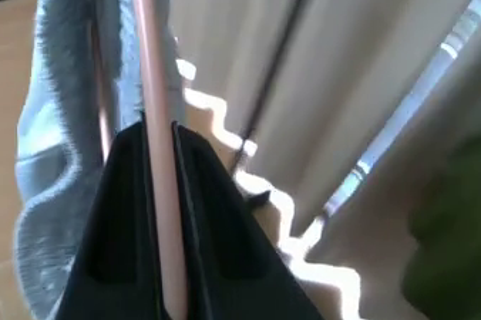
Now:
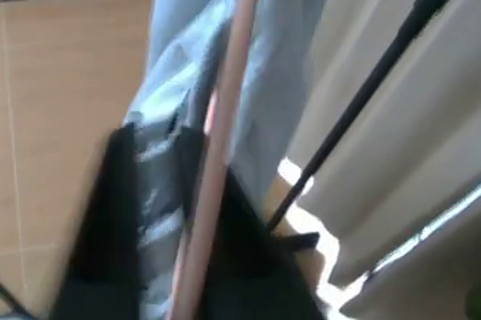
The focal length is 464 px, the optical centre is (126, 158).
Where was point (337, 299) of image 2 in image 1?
[299, 249]
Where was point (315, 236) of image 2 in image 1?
[267, 194]
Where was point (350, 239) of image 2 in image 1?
[299, 191]
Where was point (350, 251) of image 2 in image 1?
[301, 201]
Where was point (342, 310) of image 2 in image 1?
[305, 259]
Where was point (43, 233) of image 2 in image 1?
[7, 249]
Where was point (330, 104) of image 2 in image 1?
[256, 65]
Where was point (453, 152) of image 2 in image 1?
[371, 88]
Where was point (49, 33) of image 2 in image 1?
out of view
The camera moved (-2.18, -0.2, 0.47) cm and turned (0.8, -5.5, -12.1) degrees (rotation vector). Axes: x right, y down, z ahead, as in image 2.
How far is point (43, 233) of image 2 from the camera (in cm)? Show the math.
Same point in image 1: (7, 249)
Lens distortion: small
Without the rotation = (7, 249) rotated by (-0.8, 5.5, 12.1) degrees = (36, 232)
Shift in x = 36 - 43 = -7 px, too small to triangulate
Estimated depth ≈ 127.0 cm
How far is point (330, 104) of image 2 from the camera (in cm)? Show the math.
Same point in image 1: (256, 65)
Lens distortion: small
Without the rotation = (256, 65) rotated by (-0.8, 5.5, 12.1) degrees = (322, 104)
Shift in x = 322 - 330 = -8 px, too small to triangulate
Estimated depth ≈ 109.7 cm
